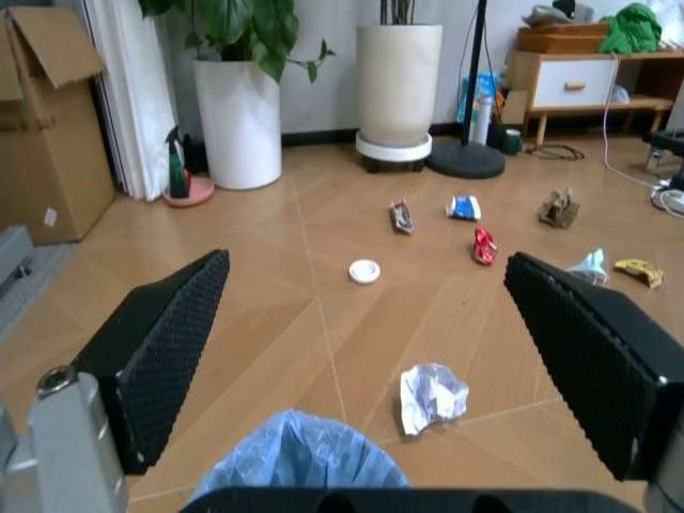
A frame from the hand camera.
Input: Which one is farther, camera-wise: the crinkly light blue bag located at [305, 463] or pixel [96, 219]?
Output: Pixel [96, 219]
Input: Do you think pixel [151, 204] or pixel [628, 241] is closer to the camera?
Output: Pixel [628, 241]
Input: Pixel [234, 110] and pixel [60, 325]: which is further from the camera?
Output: Pixel [234, 110]
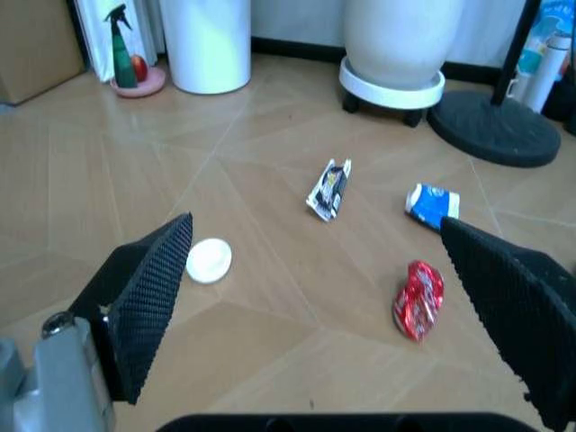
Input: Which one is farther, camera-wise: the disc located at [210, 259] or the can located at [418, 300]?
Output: The disc
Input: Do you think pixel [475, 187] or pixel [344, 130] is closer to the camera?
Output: Pixel [475, 187]
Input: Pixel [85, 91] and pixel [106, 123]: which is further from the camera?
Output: Pixel [85, 91]
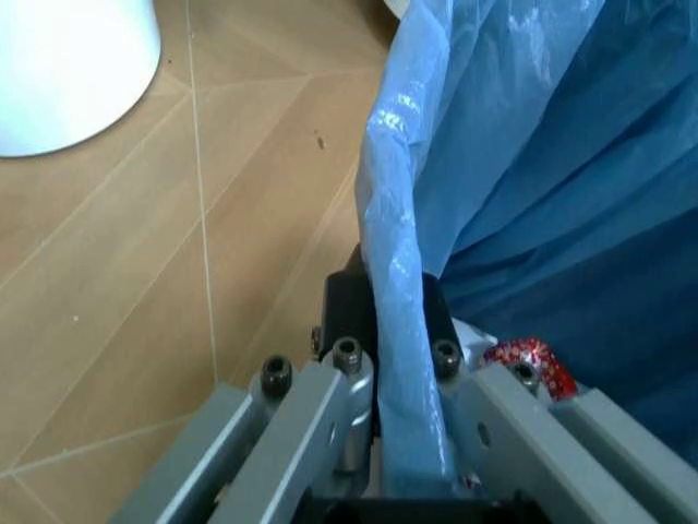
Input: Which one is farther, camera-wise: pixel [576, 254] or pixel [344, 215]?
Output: Pixel [344, 215]
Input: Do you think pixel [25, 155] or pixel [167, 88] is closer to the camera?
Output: Pixel [25, 155]
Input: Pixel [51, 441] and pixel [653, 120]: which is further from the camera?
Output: Pixel [51, 441]
